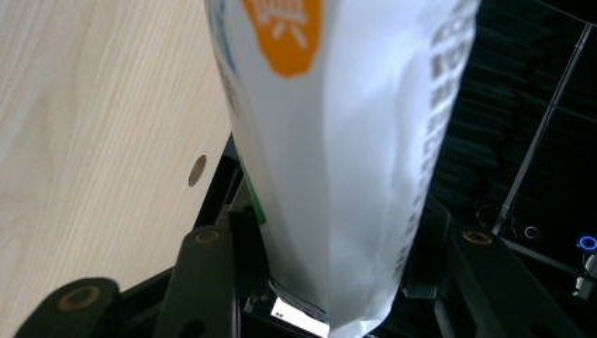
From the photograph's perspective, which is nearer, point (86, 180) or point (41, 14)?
point (41, 14)

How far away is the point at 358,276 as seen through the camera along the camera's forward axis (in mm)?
72

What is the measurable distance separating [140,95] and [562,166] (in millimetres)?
2110

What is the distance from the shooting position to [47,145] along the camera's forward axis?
17.9cm

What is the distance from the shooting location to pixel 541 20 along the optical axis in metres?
1.480

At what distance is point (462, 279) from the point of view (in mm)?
63

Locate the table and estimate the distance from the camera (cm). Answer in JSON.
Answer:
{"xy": [90, 127], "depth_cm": 20.7}

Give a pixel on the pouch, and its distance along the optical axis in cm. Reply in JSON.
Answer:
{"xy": [338, 154], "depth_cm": 5.2}

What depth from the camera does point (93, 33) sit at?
17.9 centimetres

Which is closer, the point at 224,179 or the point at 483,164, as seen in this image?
the point at 224,179

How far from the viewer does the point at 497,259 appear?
64mm

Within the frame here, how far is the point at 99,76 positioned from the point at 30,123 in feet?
0.166

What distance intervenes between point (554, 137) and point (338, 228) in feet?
6.762

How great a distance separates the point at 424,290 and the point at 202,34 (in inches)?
11.93

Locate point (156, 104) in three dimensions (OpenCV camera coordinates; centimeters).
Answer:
(-12.6, -5.7, 27.4)

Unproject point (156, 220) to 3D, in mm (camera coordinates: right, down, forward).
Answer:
(-172, 63, 372)

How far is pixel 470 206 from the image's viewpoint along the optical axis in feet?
5.904

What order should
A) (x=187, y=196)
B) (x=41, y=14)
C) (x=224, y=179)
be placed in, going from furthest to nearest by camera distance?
(x=224, y=179)
(x=187, y=196)
(x=41, y=14)

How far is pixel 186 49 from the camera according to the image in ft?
0.930
